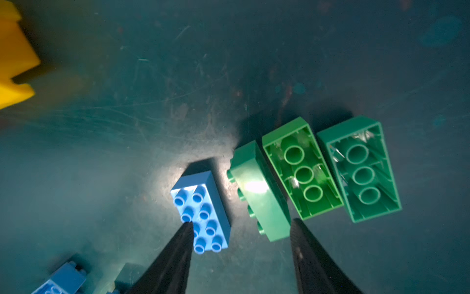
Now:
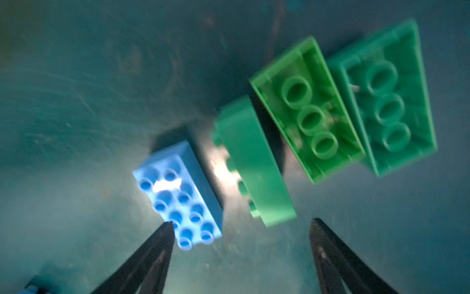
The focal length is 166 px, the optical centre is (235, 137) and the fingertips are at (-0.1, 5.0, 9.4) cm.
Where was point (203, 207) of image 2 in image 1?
[217, 223]
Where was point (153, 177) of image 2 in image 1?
[185, 196]
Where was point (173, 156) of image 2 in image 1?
[200, 184]
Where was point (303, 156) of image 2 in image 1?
[295, 197]
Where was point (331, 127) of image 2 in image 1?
[318, 180]
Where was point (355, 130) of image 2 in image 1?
[336, 186]
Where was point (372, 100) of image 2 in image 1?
[350, 165]
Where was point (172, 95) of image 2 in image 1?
[204, 138]
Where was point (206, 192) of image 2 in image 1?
[220, 212]
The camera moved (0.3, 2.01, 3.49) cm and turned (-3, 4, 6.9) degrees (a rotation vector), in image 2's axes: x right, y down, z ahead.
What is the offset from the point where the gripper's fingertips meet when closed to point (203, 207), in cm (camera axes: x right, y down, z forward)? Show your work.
Match in image 1: (217, 223)
Lens distortion: small, but non-square pixels can throw off triangulation
Depth by eye ~ 10.5 cm
Right of the camera ~ -2.0 cm
Down from the camera ~ 4.1 cm
Offset = (right, down, depth) - fingertips = (-2.0, 4.1, 10.5) - (-0.1, 5.0, 9.4) = (-1.9, -0.9, 1.1) cm
Between the fingers? maybe
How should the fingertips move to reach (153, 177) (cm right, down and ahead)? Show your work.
Match in image 1: (185, 196)
Lens distortion: small
With the camera's turn undone = (185, 196) rotated by (3, -4, -6.9) degrees = (180, 194)
Disparity in x = 180 - 153 = 27 px
Pixels from centre = 180 - 235 = -55 px
Depth = (focal length * move right - pixels from centre * move ahead) / disparity = (166 * 0.3 - (-55) * 3.49) / 27 = (49.8 - (-191.95)) / 27 = 241.75 / 27 = 9.0 cm
Right of the camera ~ -4.4 cm
Down from the camera ~ 2.0 cm
Offset = (right, down, depth) - fingertips = (-4.4, 2.0, 9.0) - (-0.1, 5.0, 9.4) = (-4.3, -3.0, -0.4) cm
Between the fingers? no
